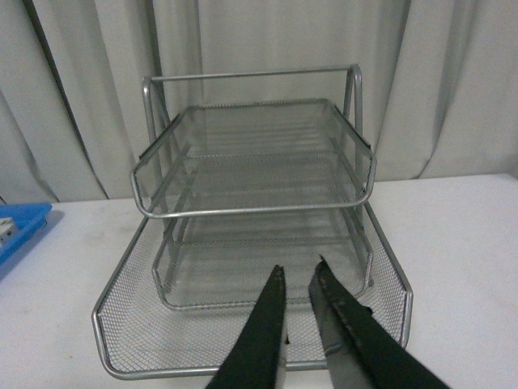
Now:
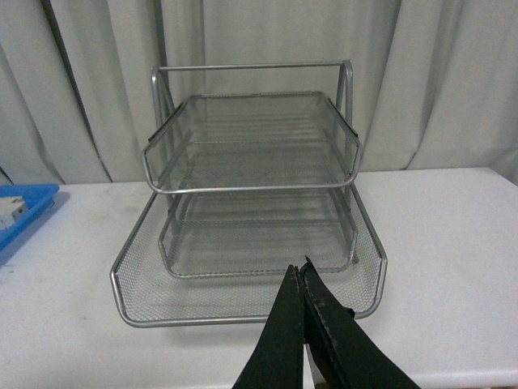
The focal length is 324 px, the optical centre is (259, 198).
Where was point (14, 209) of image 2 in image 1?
[3, 232]
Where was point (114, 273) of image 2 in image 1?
[97, 314]
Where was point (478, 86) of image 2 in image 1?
[496, 88]
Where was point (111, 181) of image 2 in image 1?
[107, 197]
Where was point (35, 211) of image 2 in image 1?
[25, 232]
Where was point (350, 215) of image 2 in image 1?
[364, 234]
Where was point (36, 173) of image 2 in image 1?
[28, 191]
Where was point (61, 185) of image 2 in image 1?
[54, 204]
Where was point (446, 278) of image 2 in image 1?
[474, 302]
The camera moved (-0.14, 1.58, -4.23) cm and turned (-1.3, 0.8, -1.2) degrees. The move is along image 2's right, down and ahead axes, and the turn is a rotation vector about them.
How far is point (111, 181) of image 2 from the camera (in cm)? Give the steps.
In image 1: (107, 197)
Lens distortion: small
Corrected for the turn = (107, 197) rotated by (1.3, -0.8, 1.2) degrees = (102, 186)
Shift in x = 102 - 111 = -9 px, too small to triangulate
Depth ~ 73.6 cm
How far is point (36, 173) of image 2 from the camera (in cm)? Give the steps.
In image 1: (28, 191)
Lens distortion: small
Corrected for the turn = (28, 191) rotated by (1.3, -0.8, 1.2) degrees = (21, 179)
Shift in x = 21 - 36 = -15 px
Pixels from centre = 21 - 259 = -238 px
Depth = (focal length * move right - pixels from centre * move ahead) / shift = (324 * (-0.14) - (-238) * (-4.23)) / (-15) = (-45.36 - 1006.74) / (-15) = -1052.1 / (-15) = 70.1 cm
